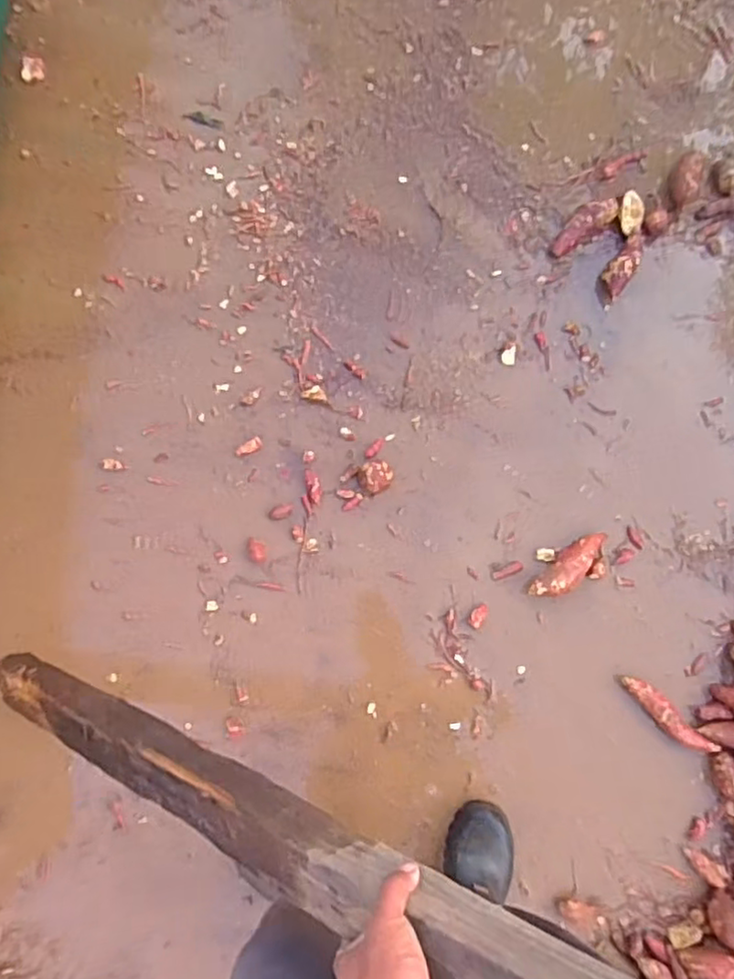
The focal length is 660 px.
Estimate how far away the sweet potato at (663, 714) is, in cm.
119.3
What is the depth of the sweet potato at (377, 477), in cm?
122.9
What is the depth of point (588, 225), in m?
1.308
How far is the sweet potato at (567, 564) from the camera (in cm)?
122.3
